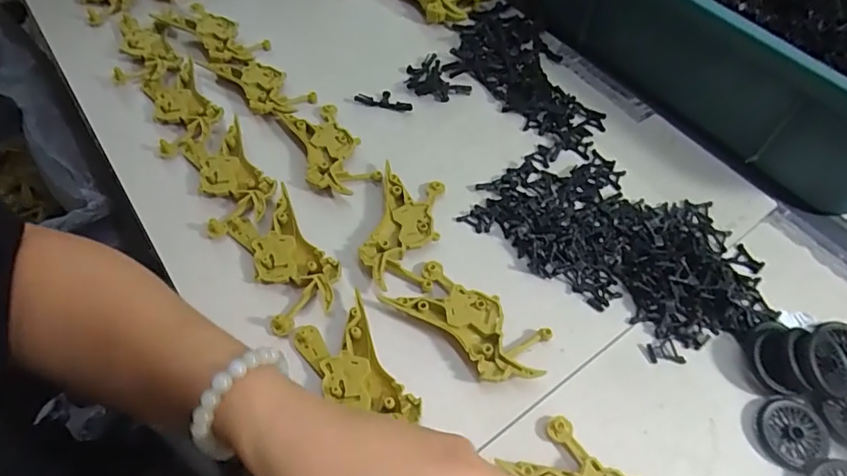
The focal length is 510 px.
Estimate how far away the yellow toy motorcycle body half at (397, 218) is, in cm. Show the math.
Edges: (388, 161), (382, 291)
Real size ≈ 9.0 cm
Size in the image = sqrt((388 - 382)^2 + (291 - 161)^2) = 130 px
Distance from the camera = focal length * real size / size in the image = 510 * 9.0 / 130 = 35.3 cm
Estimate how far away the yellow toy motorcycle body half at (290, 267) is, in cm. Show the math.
Edges: (227, 220), (293, 329)
Real size ≈ 8.4 cm
Size in the image = sqrt((293 - 227)^2 + (329 - 220)^2) = 127 px
Distance from the camera = focal length * real size / size in the image = 510 * 8.4 / 127 = 33.7 cm
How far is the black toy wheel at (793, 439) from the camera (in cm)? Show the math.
Edges: (792, 397), (792, 471)
Real size ≈ 4.2 cm
Size in the image = 471 - 397 = 74 px
Distance from the camera = focal length * real size / size in the image = 510 * 4.2 / 74 = 28.9 cm
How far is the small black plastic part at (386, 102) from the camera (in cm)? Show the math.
Edges: (354, 96), (412, 106)
Real size ≈ 5.0 cm
Size in the image = sqrt((412 - 354)^2 + (106 - 96)^2) = 59 px
Distance from the camera = focal length * real size / size in the image = 510 * 5.0 / 59 = 43.2 cm
